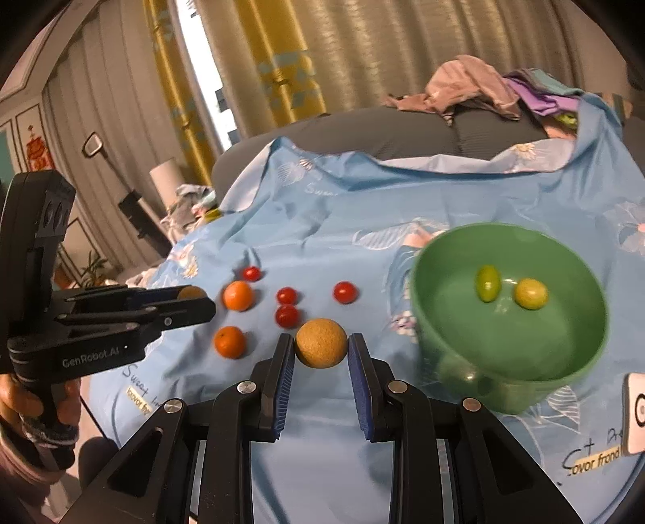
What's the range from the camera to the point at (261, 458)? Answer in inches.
6.9 in.
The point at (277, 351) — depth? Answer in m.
0.102 m.
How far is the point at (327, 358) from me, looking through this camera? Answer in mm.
111 mm.
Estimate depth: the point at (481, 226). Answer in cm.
23.8 cm.
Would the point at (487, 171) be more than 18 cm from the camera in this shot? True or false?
True.
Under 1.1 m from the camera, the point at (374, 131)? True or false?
True.
